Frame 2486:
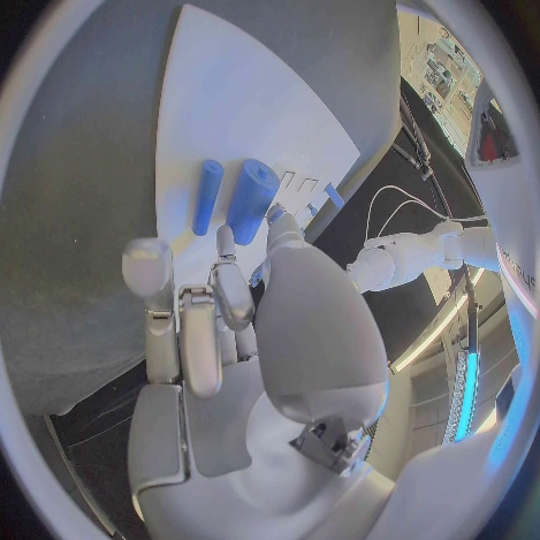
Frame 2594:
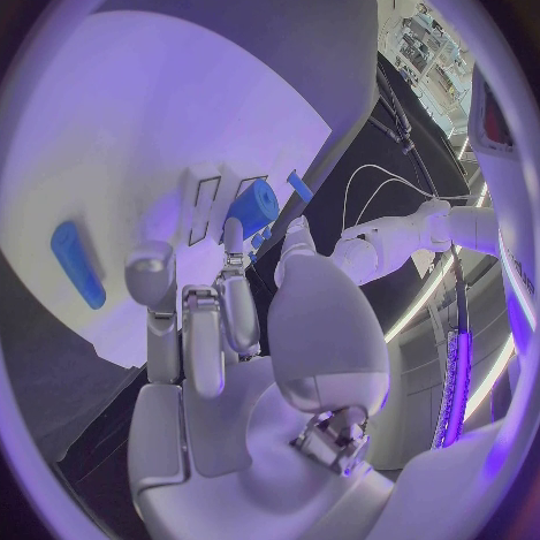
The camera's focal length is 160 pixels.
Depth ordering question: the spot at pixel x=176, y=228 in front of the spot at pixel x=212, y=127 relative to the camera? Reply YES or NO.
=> NO
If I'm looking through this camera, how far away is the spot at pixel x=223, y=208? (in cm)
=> The depth is 12.3 centimeters.
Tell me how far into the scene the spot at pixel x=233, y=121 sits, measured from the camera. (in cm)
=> I'd say 8.2 centimeters.
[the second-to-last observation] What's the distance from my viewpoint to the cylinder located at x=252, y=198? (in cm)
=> Roughly 11.2 centimeters from the viewpoint.
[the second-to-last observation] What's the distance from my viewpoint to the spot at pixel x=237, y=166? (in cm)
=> Somewhere near 11.1 centimeters.
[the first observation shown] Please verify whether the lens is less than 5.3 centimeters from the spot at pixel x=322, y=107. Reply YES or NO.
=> NO
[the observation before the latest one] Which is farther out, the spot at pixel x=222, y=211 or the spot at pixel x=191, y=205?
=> The spot at pixel x=222, y=211 is the more distant one.
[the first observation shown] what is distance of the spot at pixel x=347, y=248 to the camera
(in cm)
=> About 75.5 centimeters.
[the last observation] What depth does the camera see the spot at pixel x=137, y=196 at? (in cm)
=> Somewhere near 6.2 centimeters.
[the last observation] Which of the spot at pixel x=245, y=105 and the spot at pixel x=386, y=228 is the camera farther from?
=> The spot at pixel x=386, y=228 is farther.
